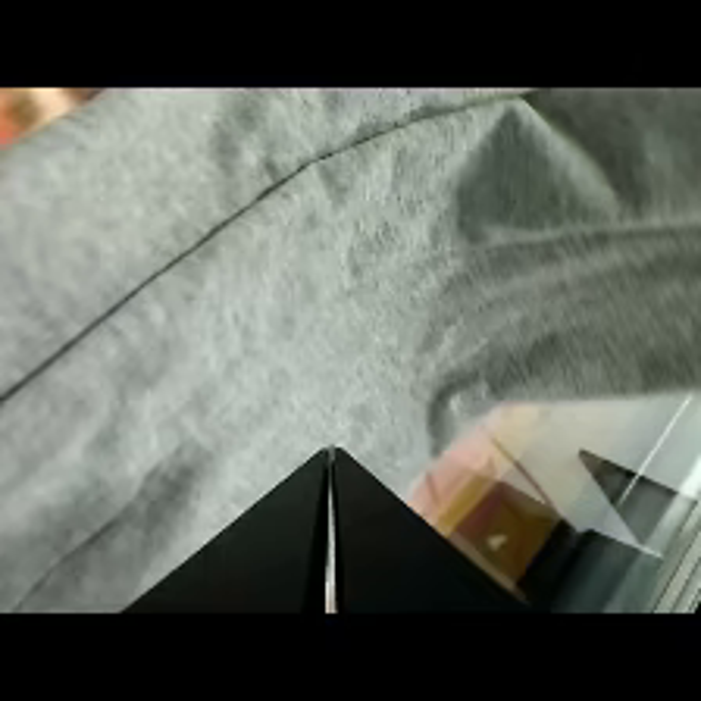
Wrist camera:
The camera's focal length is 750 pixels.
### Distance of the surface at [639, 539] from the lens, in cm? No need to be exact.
46

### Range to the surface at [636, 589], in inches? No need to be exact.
19

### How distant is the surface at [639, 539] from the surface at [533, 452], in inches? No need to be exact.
7

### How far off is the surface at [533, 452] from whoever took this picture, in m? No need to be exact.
0.34

